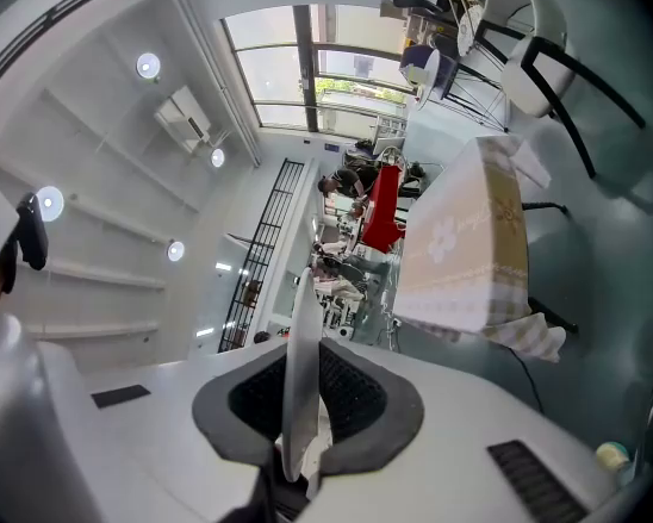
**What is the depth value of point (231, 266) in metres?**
6.61

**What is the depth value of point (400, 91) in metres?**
2.88

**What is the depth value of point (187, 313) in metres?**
5.02

